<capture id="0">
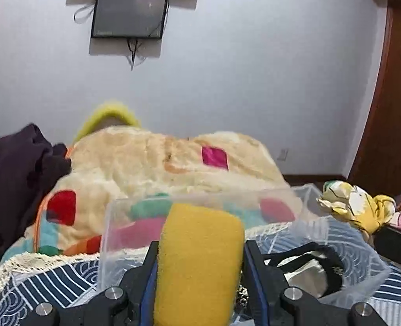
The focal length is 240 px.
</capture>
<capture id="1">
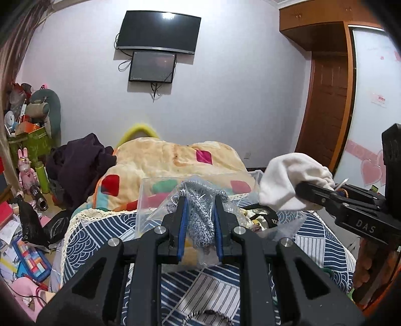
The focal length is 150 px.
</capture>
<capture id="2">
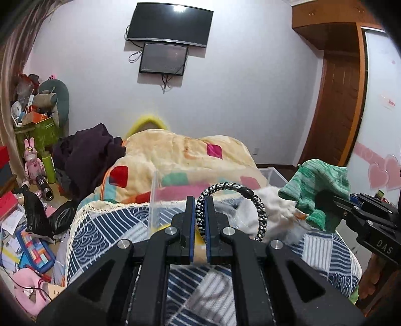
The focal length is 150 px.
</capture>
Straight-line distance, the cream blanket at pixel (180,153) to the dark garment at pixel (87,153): 0.41 metres.
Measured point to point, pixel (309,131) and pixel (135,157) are 2.33 metres apart.
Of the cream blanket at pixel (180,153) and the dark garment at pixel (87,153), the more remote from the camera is the cream blanket.
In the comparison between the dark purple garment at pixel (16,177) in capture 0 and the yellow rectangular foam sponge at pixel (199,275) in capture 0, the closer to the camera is the yellow rectangular foam sponge.
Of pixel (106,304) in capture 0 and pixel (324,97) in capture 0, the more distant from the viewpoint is pixel (324,97) in capture 0.
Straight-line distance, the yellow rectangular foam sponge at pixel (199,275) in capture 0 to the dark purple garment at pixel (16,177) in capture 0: 0.56 metres.
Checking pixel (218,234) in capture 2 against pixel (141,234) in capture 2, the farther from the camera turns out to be pixel (141,234) in capture 2.
